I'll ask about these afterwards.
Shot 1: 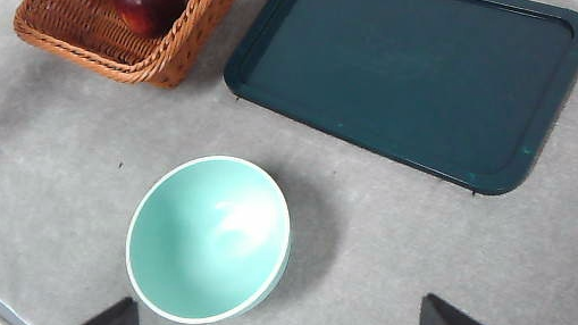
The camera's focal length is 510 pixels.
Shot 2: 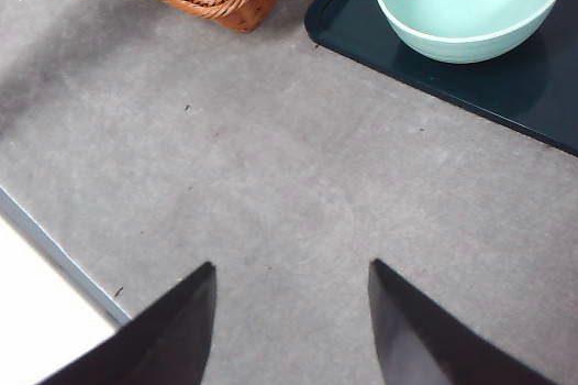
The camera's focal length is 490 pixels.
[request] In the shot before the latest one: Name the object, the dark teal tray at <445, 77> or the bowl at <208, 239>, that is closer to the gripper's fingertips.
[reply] bowl
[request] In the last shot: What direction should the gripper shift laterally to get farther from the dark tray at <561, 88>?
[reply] left
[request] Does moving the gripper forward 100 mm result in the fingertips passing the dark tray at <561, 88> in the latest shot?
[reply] No
